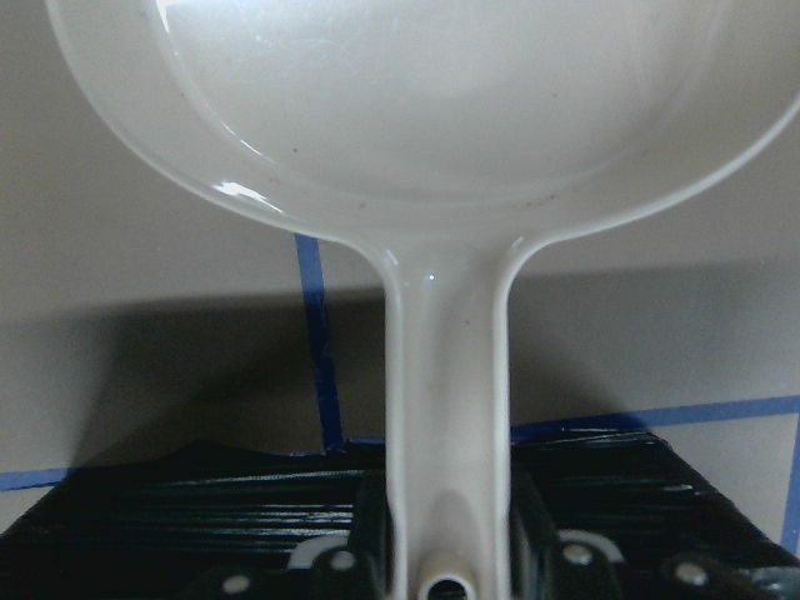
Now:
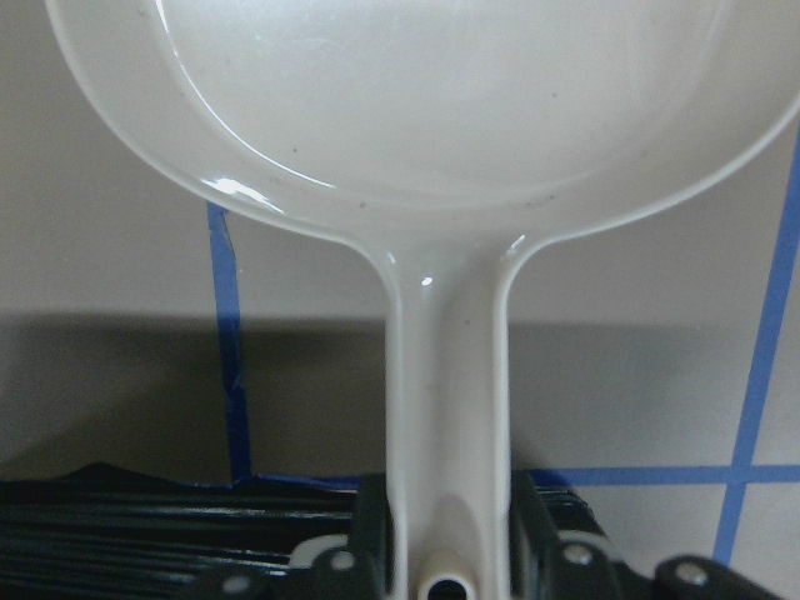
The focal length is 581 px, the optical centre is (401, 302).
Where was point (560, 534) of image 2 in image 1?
on the gripper
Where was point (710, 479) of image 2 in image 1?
[782, 409]
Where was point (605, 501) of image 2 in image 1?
[684, 439]
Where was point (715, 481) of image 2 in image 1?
[787, 411]
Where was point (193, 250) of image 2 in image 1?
[276, 230]
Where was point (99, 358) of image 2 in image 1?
[194, 340]
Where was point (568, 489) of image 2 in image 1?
[646, 430]
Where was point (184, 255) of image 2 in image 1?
[268, 235]
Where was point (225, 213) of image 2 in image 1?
hidden
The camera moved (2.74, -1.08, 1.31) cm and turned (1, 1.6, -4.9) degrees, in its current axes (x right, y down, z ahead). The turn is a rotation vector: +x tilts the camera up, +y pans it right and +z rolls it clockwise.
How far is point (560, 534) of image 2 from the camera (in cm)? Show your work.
Same point in image 1: it moves with the camera, so can't triangulate
Depth by eye ≈ 12.5 cm
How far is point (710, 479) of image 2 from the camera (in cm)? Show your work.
Same point in image 1: (782, 409)
Lens distortion: small
Corrected for the turn = (782, 409) rotated by (-1, -1.6, 4.9) degrees = (750, 449)
Parallax in x = 750 − 710 = 40 px
Pixels from centre = 750 − 401 = 349 px
Depth = (focal length × move right − pixels from centre × move ahead) / parallax = (581 × 2.74 − 349 × 1.31) / 40 = (1591.94 − 457.19) / 40 = 1134.75 / 40 = 28.4 cm
